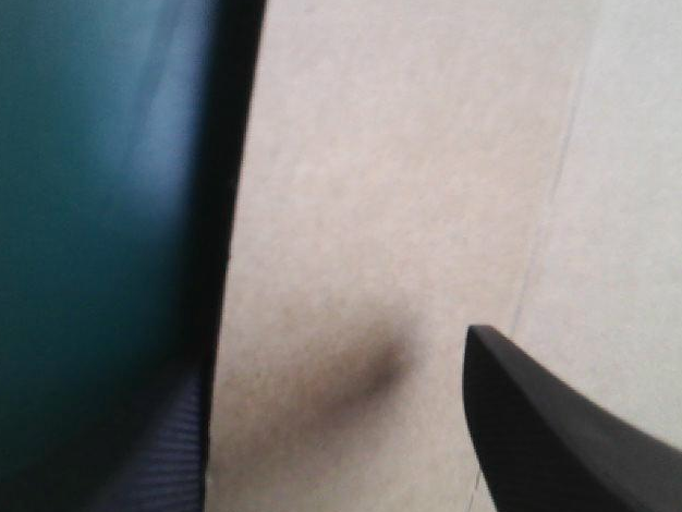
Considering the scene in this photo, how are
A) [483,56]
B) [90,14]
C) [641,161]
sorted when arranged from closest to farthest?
[90,14] < [483,56] < [641,161]

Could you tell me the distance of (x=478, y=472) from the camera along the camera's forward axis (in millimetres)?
156

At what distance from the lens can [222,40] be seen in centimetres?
9.2

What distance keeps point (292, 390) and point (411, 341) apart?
0.102ft

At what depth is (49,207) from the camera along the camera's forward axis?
88 millimetres

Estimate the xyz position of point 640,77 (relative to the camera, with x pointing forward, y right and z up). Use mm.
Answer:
(147, 81, 49)

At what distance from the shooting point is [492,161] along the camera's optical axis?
12.5 centimetres

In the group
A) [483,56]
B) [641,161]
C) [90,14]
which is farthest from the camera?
[641,161]

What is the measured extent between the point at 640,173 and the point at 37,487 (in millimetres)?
164

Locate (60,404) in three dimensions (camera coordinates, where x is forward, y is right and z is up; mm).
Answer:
(99, -50, -27)

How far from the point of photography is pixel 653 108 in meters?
0.154

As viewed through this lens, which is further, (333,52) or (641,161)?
(641,161)

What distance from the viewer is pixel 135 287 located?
98 millimetres

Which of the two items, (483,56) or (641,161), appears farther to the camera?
(641,161)

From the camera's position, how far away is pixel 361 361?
0.121m

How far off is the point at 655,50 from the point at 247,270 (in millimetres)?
128

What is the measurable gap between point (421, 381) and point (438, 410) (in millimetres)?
12

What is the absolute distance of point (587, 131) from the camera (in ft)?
0.468

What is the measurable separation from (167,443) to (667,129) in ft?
0.520

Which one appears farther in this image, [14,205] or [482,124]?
[482,124]

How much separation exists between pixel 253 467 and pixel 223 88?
0.076m

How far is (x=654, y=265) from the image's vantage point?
17.8cm

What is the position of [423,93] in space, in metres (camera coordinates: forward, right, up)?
(0.109, 0.017, 0.033)
